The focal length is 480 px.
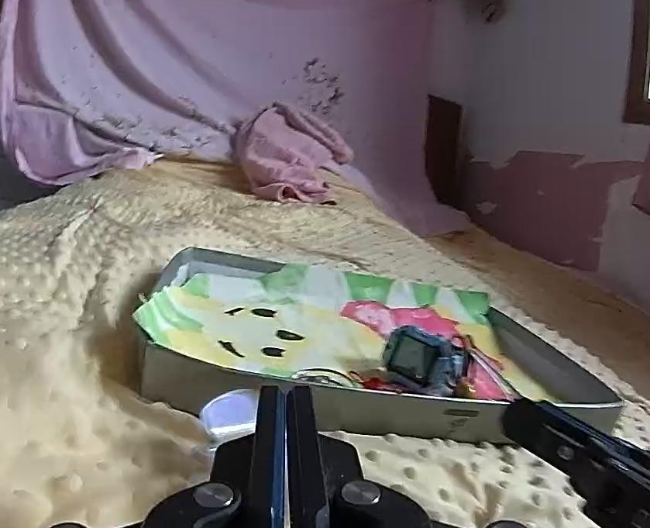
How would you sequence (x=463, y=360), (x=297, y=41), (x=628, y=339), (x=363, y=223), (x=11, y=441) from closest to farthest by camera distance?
(x=11, y=441), (x=463, y=360), (x=628, y=339), (x=363, y=223), (x=297, y=41)

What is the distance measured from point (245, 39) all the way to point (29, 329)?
1.636m

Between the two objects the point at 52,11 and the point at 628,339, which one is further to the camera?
the point at 52,11

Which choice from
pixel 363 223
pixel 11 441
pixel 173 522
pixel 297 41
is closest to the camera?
pixel 173 522

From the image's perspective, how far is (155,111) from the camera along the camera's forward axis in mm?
1359

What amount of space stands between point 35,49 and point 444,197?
1653mm

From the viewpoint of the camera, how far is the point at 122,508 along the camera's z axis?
0.157 meters

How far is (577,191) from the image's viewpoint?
1.390m

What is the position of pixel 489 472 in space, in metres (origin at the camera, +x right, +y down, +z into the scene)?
(0.096, 0.118, 0.245)

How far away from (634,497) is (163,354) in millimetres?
215

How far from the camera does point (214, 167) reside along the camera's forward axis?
4.378ft

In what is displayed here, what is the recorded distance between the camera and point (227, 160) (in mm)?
1370

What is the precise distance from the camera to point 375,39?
5.941 feet

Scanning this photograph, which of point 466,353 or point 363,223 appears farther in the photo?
point 363,223

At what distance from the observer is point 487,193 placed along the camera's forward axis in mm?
1853

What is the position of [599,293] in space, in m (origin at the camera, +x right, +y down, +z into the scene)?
(0.699, 0.069, 1.068)

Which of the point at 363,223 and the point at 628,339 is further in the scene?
the point at 363,223

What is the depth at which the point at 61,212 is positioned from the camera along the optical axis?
57.8 cm

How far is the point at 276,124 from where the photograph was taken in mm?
1458

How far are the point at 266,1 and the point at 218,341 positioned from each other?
1.698 m

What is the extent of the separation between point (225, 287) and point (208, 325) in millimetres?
94

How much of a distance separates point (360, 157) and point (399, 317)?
142.3 centimetres

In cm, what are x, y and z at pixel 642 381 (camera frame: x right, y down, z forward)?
(49.7, 17.4, 60.6)
